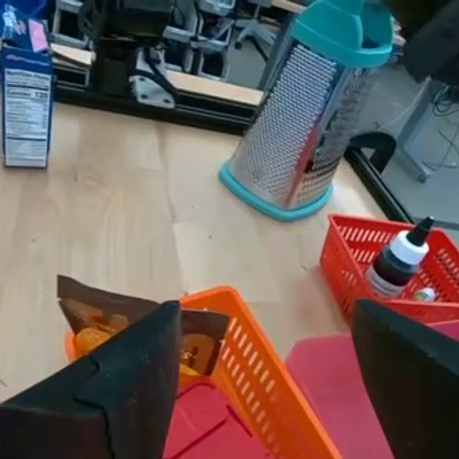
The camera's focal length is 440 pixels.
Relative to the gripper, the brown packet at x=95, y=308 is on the left.
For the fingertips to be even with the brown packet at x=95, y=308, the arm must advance 79mm.
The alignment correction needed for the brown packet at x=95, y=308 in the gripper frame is 70mm to the left and 42mm down.
